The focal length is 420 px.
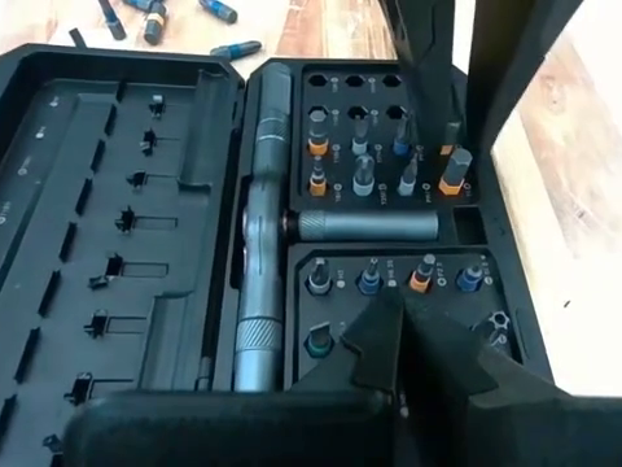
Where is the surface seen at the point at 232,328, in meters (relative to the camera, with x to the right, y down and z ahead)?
(-0.022, 0.027, 0.123)

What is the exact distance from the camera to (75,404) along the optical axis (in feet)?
0.392

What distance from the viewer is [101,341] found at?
129 millimetres

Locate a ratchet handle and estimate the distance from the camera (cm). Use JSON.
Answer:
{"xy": [268, 234], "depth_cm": 13.3}

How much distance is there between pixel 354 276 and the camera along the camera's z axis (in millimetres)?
131

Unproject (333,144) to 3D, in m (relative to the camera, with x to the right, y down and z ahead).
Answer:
(0.009, -0.034, 0.161)

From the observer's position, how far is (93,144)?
6.74 inches

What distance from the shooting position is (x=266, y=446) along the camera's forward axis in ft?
0.119

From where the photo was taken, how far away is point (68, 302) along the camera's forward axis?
0.448 ft

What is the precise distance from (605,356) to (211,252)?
5.15 inches

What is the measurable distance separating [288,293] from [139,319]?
46 millimetres

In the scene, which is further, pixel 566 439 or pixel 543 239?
pixel 543 239

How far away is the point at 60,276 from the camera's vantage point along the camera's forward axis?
14.2 centimetres

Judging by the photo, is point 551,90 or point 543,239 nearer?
point 543,239

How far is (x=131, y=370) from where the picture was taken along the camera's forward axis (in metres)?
0.123

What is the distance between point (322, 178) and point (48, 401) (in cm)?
10.4

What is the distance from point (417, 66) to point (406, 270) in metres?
0.062

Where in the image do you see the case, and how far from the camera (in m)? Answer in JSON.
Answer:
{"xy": [86, 234], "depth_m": 0.151}

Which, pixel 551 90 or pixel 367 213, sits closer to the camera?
pixel 367 213
